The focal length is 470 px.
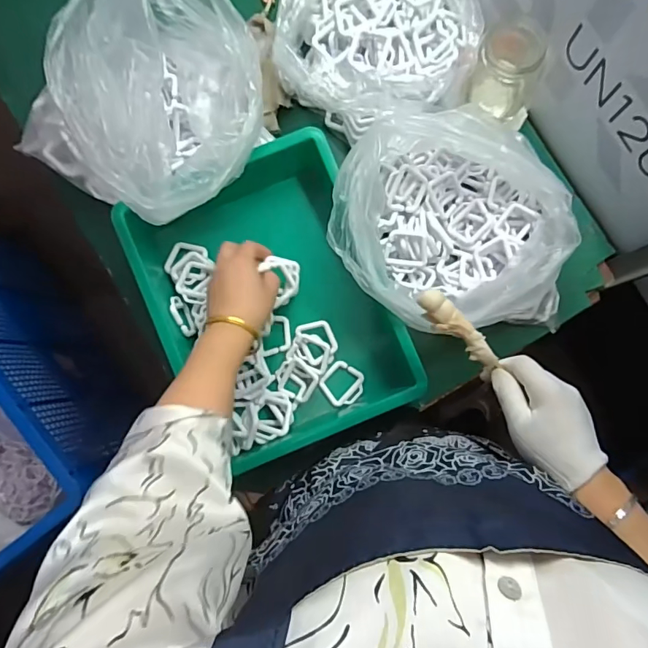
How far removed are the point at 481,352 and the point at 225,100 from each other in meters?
0.41

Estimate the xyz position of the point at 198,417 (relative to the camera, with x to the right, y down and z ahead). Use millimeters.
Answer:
(-103, 79, 400)

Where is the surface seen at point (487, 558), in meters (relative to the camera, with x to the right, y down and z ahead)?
(0.085, 0.121, 0.228)

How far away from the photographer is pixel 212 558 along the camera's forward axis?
0.31 meters

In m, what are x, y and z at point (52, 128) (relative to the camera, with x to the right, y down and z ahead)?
(-0.329, -0.239, 0.614)

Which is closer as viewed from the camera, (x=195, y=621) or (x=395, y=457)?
(x=195, y=621)

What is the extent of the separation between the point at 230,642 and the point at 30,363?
111.7 cm

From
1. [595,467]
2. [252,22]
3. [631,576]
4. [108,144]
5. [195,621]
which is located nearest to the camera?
[631,576]

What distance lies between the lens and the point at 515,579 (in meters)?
0.22

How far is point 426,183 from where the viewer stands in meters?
0.56

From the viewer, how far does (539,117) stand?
62.1cm

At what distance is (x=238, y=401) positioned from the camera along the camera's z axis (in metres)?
0.60

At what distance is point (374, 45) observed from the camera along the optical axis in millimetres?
587

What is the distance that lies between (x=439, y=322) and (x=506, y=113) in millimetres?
367

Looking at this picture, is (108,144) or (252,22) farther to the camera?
(252,22)

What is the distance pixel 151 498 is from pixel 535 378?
334 millimetres

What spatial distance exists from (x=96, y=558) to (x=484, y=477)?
0.26 m

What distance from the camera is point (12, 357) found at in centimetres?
108.8

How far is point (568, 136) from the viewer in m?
0.59

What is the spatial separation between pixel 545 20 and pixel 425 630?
1.988ft

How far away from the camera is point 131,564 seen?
11.11 inches

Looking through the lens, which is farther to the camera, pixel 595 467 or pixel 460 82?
pixel 460 82

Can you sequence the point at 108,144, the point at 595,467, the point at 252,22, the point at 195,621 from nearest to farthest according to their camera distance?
the point at 195,621 → the point at 595,467 → the point at 108,144 → the point at 252,22
